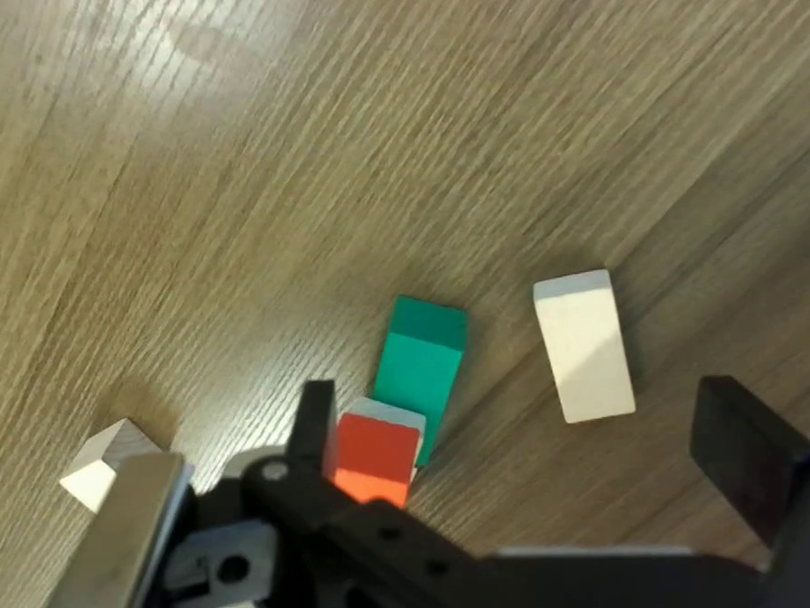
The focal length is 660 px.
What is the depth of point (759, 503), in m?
0.129
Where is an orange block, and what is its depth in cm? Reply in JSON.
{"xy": [371, 453], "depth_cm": 23.3}
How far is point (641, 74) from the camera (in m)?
0.218
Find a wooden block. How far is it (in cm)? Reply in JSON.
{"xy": [575, 308], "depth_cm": 24.8}
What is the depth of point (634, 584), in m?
0.088
